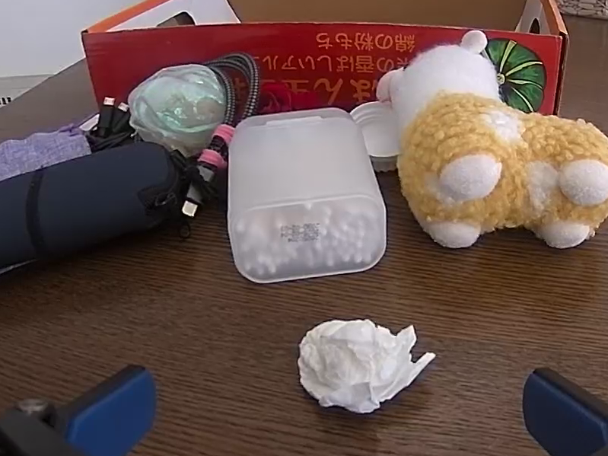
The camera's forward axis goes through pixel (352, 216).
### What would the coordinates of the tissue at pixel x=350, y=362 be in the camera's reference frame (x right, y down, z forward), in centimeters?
(0.3, 4.0, 17.7)

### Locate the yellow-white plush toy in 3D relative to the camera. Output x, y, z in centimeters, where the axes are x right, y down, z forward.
(5.6, -2.8, 21.9)

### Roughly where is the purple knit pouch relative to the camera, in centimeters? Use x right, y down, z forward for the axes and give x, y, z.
(-21.7, -5.4, 33.3)

